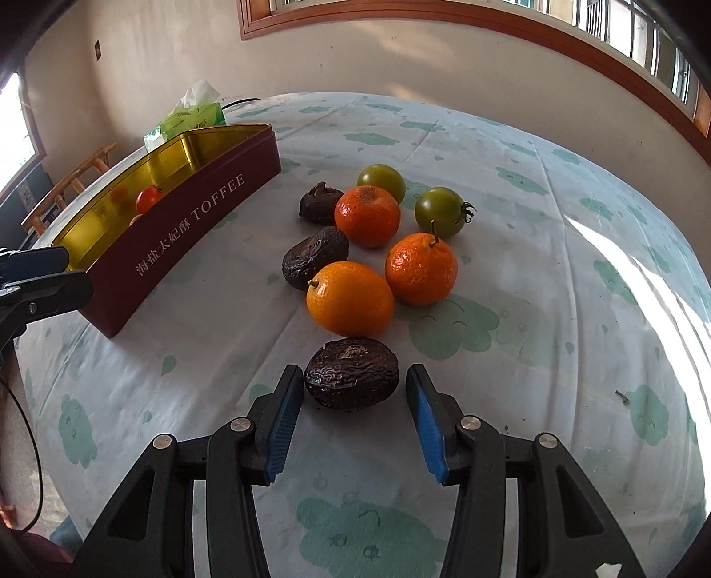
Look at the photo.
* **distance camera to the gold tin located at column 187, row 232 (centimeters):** 17.9
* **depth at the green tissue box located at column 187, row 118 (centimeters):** 32.2
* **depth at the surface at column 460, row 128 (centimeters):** 33.9
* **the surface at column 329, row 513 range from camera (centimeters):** 9.0
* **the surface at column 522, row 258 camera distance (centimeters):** 17.2
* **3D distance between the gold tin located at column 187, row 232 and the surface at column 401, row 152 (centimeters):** 23.4
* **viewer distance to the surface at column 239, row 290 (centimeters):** 16.2
